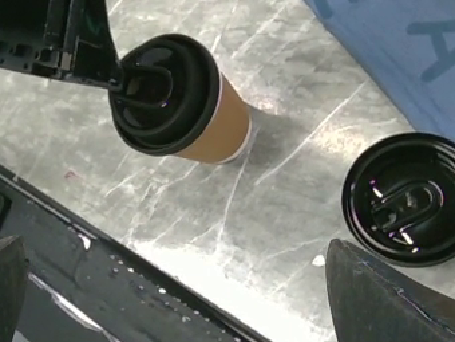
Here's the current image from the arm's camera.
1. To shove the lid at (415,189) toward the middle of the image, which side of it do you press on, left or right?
right
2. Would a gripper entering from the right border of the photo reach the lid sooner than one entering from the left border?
yes
